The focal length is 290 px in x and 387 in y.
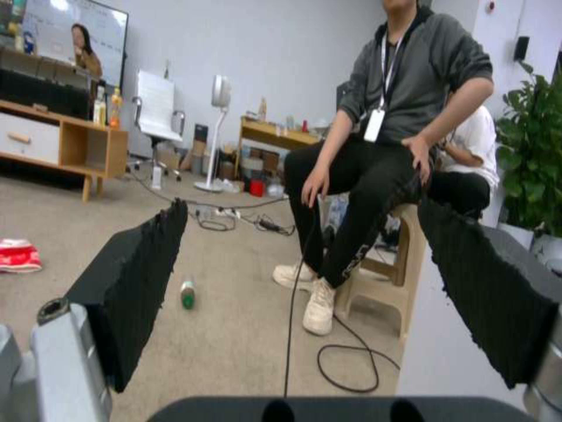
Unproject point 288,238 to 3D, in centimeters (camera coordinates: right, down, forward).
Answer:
(5.0, 15.7, 221.1)

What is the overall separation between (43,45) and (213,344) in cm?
327.2

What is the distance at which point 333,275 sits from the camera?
1130 millimetres

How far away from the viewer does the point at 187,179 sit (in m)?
3.75

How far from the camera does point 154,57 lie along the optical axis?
15.306ft

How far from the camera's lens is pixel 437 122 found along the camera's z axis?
108.3cm

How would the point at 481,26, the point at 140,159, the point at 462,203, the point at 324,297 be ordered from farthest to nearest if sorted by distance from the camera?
the point at 140,159 > the point at 481,26 > the point at 462,203 > the point at 324,297

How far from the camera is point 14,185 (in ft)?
6.01

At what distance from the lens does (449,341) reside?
19.19 inches

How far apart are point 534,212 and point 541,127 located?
0.69 metres

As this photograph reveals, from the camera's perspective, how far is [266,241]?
2.04m

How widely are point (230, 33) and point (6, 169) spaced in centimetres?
355.2

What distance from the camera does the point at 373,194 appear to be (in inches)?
38.64

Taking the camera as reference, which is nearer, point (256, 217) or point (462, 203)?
point (462, 203)

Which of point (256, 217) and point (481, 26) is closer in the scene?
point (256, 217)

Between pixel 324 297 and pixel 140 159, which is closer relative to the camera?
pixel 324 297

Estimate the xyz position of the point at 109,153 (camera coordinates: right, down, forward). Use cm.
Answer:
(-114.2, -28.9, 188.1)

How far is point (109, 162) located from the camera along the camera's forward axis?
1.90m

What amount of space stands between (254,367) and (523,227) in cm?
356.4

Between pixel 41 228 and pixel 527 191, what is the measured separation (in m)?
4.08

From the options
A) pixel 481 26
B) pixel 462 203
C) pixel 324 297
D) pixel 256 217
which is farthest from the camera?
pixel 481 26

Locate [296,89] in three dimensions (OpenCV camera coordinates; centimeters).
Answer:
(26.2, -164.0, 508.9)

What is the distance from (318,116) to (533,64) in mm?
3004
